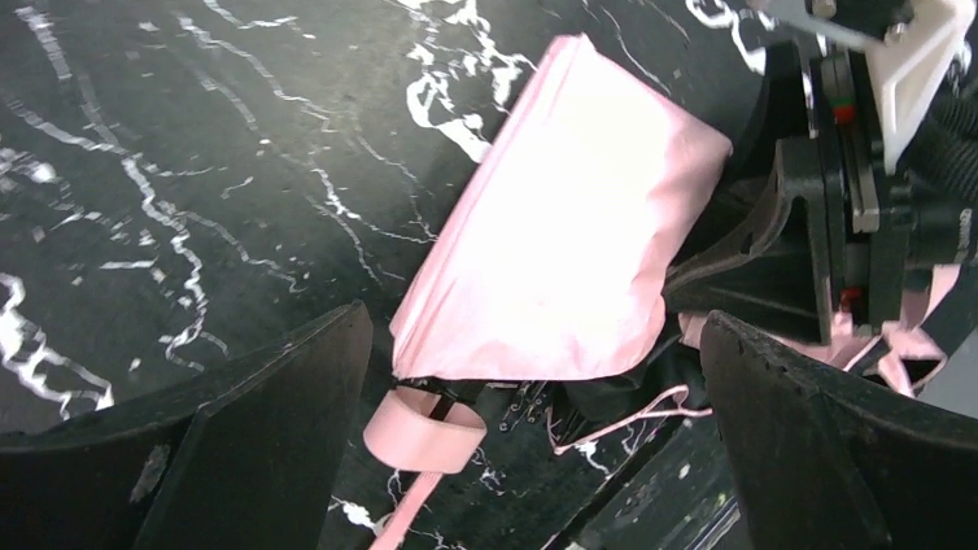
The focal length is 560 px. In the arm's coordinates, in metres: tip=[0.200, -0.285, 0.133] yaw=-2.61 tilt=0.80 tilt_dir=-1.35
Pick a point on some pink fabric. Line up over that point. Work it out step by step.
Pink fabric: pixel (532, 306)
Spot straight below the gripper: (488, 276)
Offset right in the image ≈ 0.015 m
Offset up in the image ≈ -0.011 m
Image right, in the arm's axes = (cos(yaw), sin(yaw)) = (cos(-2.61), sin(-2.61)) = (-0.862, -0.507)
Image up, in the arm's axes = (-sin(yaw), cos(yaw)) = (0.507, -0.862)
Move = offset right × image right + offset up × image up = 0.015 × (-0.862, -0.507) + (-0.011) × (0.507, -0.862) = (-0.019, 0.002) m
Goal = tip + move = (0.200, -0.285) + (-0.019, 0.002) = (0.181, -0.283) m
Distance to move = √((-0.019)² + 0.002²) = 0.019 m
Lined up before moving (within 0.02 m)? 0.019 < 0.02, so yes
